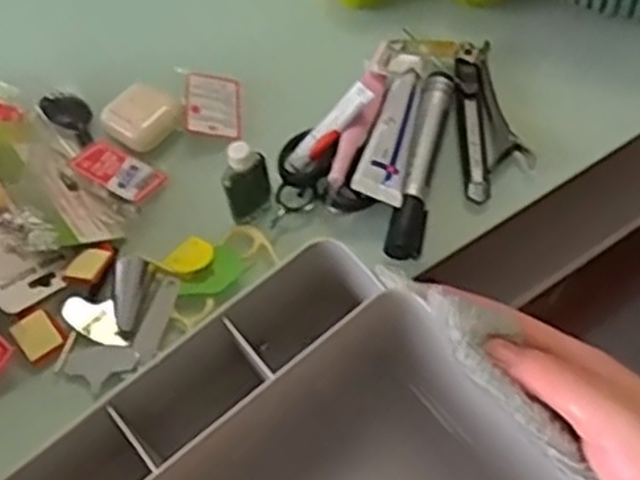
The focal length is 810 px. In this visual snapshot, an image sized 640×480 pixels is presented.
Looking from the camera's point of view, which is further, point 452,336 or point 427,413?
point 427,413

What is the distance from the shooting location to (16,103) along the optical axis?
20.73 inches

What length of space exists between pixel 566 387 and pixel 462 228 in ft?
0.61

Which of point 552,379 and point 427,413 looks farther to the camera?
point 427,413

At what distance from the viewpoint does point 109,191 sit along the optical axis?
1.548ft

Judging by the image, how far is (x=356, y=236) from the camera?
46.5 centimetres

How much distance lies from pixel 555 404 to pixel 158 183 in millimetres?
285

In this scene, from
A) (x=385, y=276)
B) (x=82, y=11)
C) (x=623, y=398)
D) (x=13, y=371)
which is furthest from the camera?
(x=82, y=11)

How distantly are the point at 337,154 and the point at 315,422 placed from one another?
15.8 centimetres

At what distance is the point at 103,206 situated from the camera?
476mm

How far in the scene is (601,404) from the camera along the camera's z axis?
282 millimetres

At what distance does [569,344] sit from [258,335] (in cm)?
16.1

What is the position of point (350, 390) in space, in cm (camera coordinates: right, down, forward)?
(1.5, 7.2, 38.5)

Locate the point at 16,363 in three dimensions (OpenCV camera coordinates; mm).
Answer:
(-162, 66, 433)

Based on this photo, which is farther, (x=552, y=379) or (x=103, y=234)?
(x=103, y=234)

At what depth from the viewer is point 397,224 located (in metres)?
0.45

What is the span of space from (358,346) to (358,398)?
0.082 ft

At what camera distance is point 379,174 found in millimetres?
452

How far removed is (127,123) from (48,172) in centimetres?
5.6

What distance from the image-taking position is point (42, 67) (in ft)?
2.56

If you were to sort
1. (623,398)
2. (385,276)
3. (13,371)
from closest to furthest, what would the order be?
(623,398) → (385,276) → (13,371)

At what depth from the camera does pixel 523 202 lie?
479 mm

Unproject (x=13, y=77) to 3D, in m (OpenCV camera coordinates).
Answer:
(-0.295, -0.157, 0.781)
